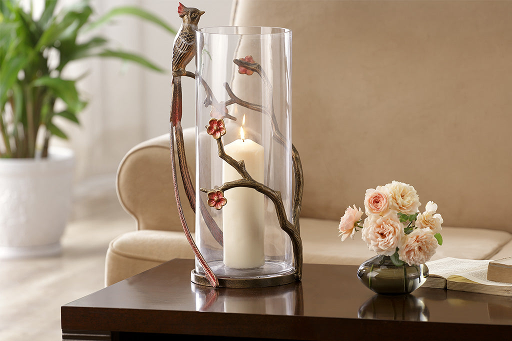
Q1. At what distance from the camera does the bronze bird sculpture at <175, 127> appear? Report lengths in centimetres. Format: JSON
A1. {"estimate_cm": 176}

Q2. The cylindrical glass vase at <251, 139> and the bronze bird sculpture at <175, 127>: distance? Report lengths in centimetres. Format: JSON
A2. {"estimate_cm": 15}

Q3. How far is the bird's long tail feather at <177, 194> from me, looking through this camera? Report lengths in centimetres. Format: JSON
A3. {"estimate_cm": 174}

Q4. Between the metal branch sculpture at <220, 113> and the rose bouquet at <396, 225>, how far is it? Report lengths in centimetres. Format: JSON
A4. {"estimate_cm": 35}

